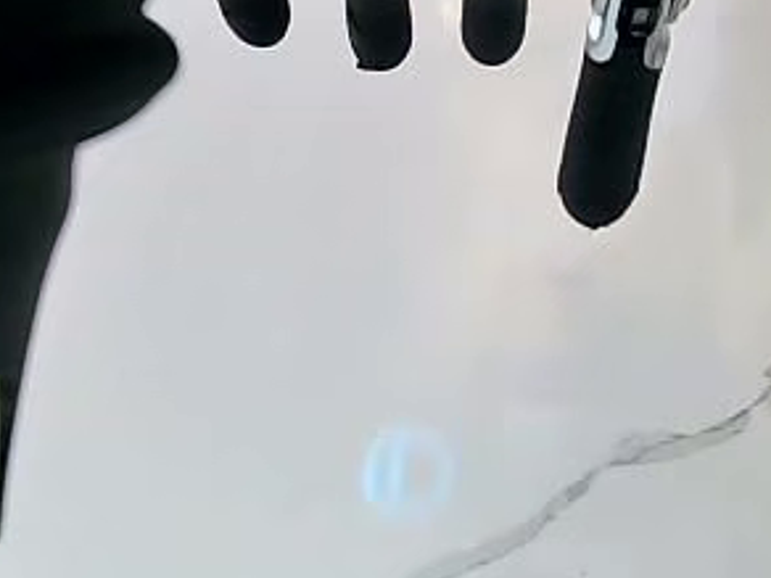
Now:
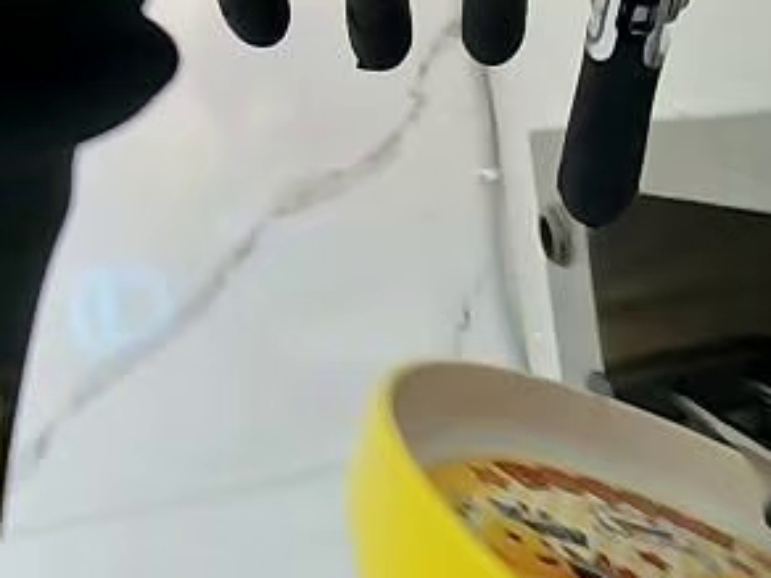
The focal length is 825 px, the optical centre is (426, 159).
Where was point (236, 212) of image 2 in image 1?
[577, 449]
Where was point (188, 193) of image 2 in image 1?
[537, 420]
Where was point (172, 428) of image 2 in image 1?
out of view
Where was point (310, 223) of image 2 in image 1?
[645, 478]
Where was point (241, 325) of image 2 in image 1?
[561, 562]
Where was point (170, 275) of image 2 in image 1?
[506, 493]
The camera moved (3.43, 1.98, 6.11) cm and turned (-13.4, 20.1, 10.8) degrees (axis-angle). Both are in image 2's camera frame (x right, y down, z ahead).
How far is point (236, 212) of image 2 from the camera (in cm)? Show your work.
Match in image 1: (577, 449)
Lens distortion: small
With the camera's turn undone = (577, 449) rotated by (13.4, -20.1, -10.8) degrees = (316, 238)
Parallax in x = 316 - 236 = 80 px
Pixels from centre = 316 - 426 = -110 px
Depth = (focal length × move right - pixels from centre × move ahead) / parallax = (825 × 3.43 - (-110) × 6.11) / 80 = (2829.75 - (-672.1)) / 80 = 3501.85 / 80 = 43.8 cm
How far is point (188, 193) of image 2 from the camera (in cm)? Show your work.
Match in image 1: (537, 420)
Lens distortion: small
With the camera's turn undone = (537, 420) rotated by (13.4, -20.1, -10.8) degrees = (274, 222)
Parallax in x = 274 - 188 = 86 px
Pixels from centre = 274 - 426 = -152 px
Depth = (focal length × move right - pixels from centre × move ahead) / parallax = (825 × 3.43 - (-152) × 6.11) / 86 = (2829.75 - (-928.72)) / 86 = 3758.47 / 86 = 43.7 cm
